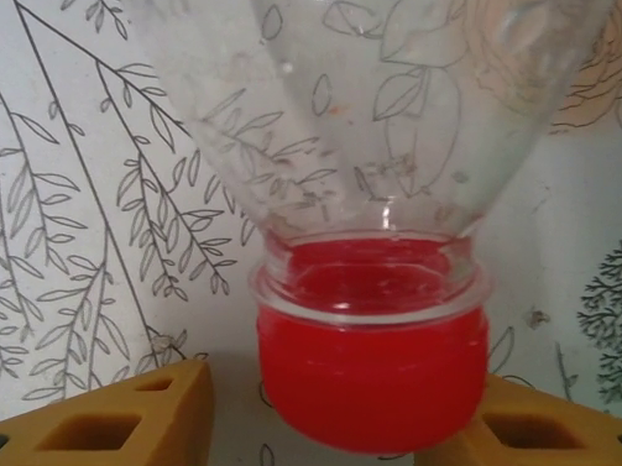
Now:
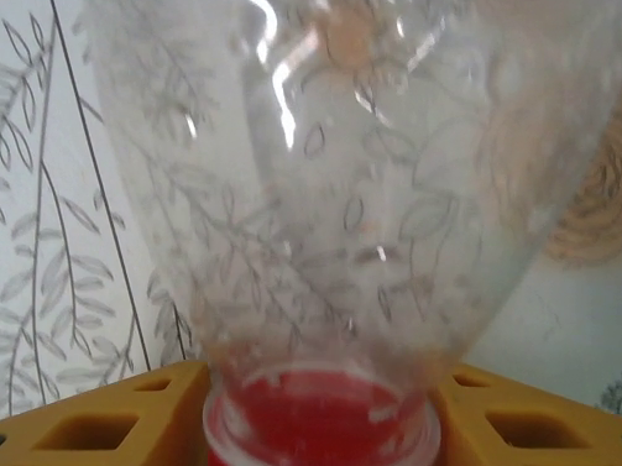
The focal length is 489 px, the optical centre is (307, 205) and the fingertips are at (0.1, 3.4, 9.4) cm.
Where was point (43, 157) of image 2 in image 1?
out of view
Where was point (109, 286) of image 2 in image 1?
[77, 197]
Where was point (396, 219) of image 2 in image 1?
[367, 98]
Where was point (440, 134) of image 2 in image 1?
[405, 1]
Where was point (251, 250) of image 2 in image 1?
[219, 145]
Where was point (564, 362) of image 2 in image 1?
[558, 235]
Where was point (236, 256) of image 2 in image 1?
[204, 153]
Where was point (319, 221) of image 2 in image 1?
[287, 108]
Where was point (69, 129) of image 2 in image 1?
[12, 36]
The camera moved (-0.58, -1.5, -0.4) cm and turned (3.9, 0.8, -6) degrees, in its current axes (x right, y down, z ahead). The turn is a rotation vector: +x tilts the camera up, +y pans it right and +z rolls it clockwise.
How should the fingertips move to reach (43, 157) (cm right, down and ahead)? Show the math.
In image 1: out of view, so can't triangulate
Estimated depth ≈ 9.1 cm
Right of the camera = (x - centre x) · depth / focal length = (43 - 307) · 9.1 / 489 = -4.9 cm
Down from the camera = (y - centre y) · depth / focal length = (157 - 205) · 9.1 / 489 = -0.9 cm
Offset = (right, down, depth) - fingertips = (-4.9, -0.9, 9.1) - (0.1, 3.4, 9.4) = (-5.0, -4.3, -0.3) cm
Between the fingers? no
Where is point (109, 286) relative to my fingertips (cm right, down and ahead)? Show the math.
In image 1: (77, 197)
Lens distortion: small
Corrected for the turn = (77, 197) rotated by (-3.9, -0.8, 6) degrees = (69, 206)
Disparity in y = 206 - 286 = -80 px
Pixels from centre = 206 - 205 = 1 px
Depth = (focal length · move down - pixels from centre · move ahead) / disparity = (489 · (-1.5) - 1 · (-0.4)) / (-80) = (-733.5 - (-0.4)) / (-80) = -733.1 / (-80) = 9.2 cm
Right of the camera = (x - centre x) · depth / focal length = (109 - 307) · 9.2 / 489 = -3.7 cm
Down from the camera = (y - centre y) · depth / focal length = (286 - 205) · 9.2 / 489 = 1.5 cm
Offset = (right, down, depth) - fingertips = (-3.7, 1.5, 9.2) - (0.1, 3.4, 9.4) = (-3.8, -1.9, -0.2) cm
Between the fingers? maybe
